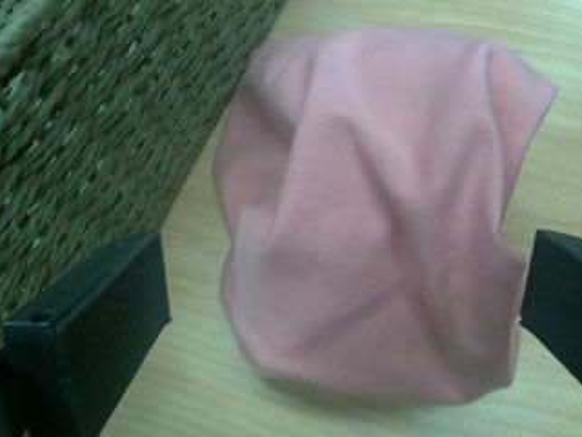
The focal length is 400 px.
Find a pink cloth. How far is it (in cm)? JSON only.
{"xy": [384, 121], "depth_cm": 12.5}
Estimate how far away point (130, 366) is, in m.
0.08
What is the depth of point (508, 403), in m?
0.17
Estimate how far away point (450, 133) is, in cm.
11.5
